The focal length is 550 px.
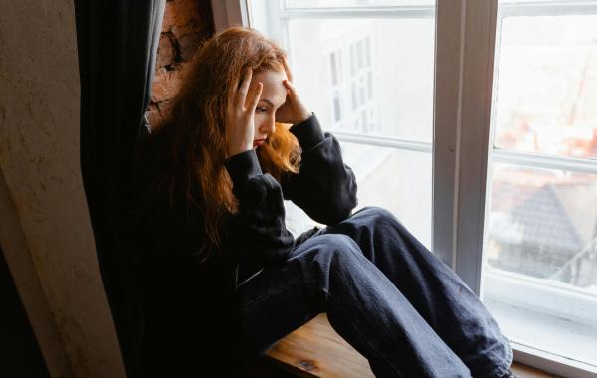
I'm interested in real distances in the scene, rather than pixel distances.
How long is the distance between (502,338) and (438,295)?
176 millimetres

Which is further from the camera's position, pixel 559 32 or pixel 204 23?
pixel 204 23

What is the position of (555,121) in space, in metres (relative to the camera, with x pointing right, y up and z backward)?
(0.58, 0.15, -1.25)

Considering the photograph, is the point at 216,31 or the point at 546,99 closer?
the point at 546,99

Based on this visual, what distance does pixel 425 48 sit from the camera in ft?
4.44

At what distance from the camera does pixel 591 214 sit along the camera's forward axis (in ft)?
4.21

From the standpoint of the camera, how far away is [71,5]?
4.03 ft

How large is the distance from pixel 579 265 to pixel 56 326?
1486 millimetres

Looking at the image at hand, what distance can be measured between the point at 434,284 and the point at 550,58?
56cm

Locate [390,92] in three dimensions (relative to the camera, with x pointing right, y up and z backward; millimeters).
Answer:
(247, 260, -1482)

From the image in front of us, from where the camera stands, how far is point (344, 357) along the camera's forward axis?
1.36m

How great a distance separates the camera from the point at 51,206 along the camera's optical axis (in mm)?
1482

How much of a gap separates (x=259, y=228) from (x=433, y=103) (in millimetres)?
504

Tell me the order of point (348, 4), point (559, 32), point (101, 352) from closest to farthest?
point (559, 32) < point (348, 4) < point (101, 352)

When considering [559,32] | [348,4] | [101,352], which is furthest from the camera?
[101,352]

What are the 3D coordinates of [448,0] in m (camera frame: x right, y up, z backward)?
(0.32, 0.40, -1.17)

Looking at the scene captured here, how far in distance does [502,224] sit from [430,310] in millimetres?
328

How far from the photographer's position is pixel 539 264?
140 centimetres

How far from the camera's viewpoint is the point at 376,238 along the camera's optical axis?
132 cm

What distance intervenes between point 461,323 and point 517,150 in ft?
1.38

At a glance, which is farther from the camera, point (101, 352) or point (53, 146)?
point (101, 352)

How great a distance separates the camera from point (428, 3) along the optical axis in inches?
50.6

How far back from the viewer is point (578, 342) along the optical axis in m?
1.40
